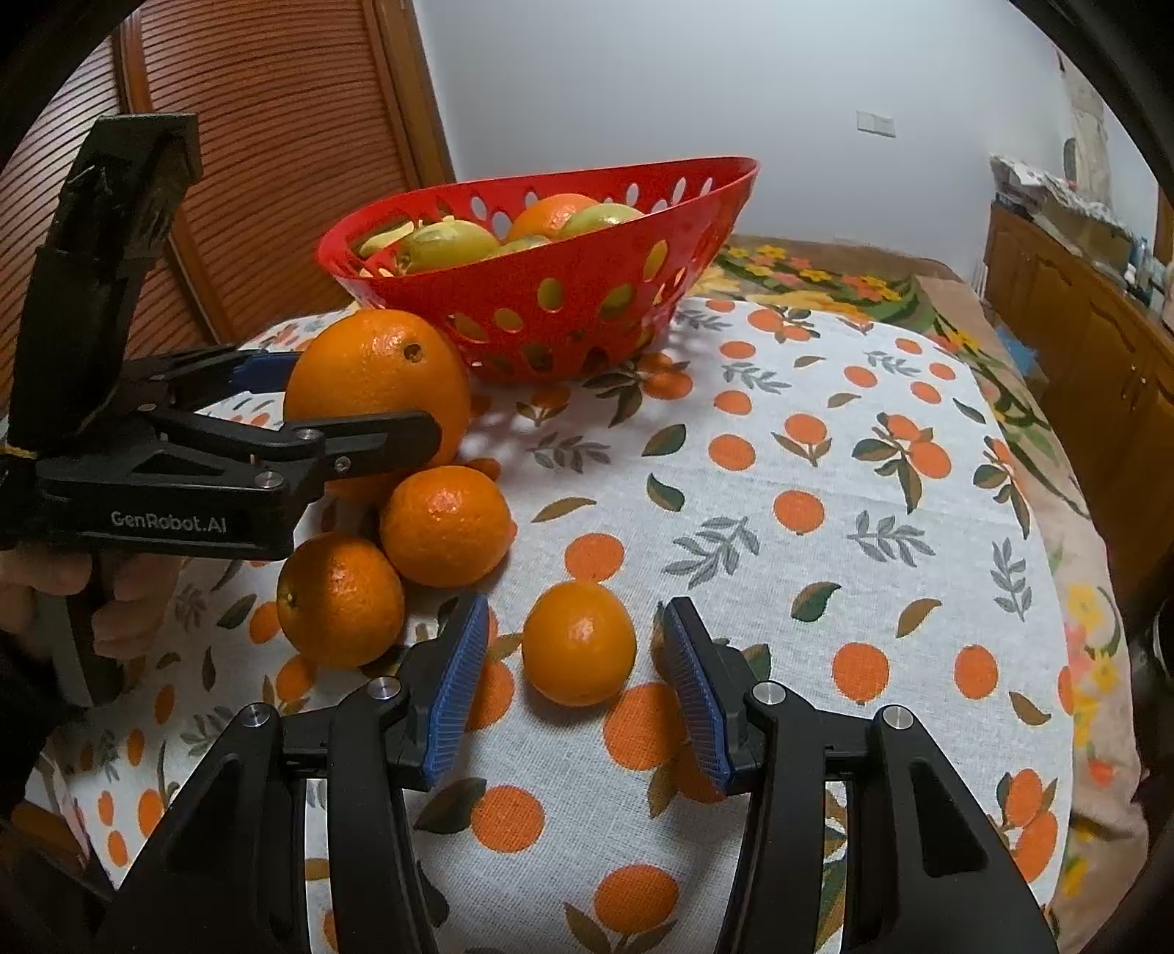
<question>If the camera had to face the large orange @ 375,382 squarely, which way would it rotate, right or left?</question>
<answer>left</answer>
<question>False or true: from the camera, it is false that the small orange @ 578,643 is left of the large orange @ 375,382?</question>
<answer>true</answer>
